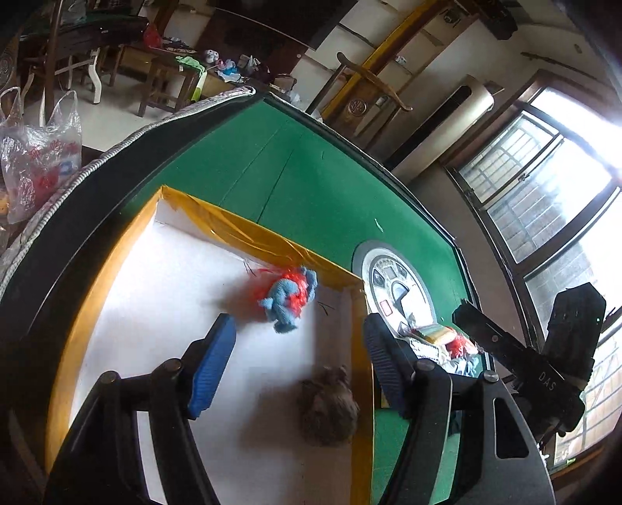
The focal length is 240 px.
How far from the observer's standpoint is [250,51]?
168.2 centimetres

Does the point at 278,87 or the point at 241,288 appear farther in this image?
the point at 278,87

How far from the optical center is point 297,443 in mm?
156

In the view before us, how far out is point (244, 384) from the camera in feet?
0.54

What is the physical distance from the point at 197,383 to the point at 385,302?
0.31 metres

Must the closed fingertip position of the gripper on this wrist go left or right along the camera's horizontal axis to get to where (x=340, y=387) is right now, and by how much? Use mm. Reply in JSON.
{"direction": "right", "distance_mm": 34}

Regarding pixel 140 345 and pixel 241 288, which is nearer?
pixel 140 345

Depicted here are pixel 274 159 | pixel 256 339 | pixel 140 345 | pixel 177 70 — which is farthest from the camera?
pixel 177 70

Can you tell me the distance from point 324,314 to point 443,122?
7.065ft

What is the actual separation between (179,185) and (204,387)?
0.23m

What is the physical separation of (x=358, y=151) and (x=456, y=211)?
1.44m

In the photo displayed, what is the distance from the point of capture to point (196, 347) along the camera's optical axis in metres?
0.09

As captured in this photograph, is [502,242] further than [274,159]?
Yes

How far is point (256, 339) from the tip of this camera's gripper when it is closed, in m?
0.08

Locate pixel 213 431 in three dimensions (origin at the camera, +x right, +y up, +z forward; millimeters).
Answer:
(-61, -126, 130)

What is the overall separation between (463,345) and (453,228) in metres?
1.54

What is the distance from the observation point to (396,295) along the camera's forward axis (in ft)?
1.19

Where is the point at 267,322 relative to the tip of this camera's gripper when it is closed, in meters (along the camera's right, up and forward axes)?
(-0.028, -0.025, 0.079)

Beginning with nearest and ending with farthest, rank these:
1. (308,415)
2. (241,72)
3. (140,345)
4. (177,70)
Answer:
(140,345), (308,415), (177,70), (241,72)

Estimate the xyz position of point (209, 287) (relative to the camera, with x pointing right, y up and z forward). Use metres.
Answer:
(-0.077, -0.028, 0.196)

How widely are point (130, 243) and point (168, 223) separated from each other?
4.5cm

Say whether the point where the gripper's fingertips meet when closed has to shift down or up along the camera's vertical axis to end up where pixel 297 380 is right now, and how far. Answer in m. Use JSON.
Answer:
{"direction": "down", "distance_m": 0.076}

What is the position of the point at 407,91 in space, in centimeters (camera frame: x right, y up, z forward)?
(99.1, 150.2, 165.0)

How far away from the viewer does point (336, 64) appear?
172.8 centimetres

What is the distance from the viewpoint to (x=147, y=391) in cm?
6.1

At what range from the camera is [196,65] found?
113.8 cm

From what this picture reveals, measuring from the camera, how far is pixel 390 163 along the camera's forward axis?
2007mm
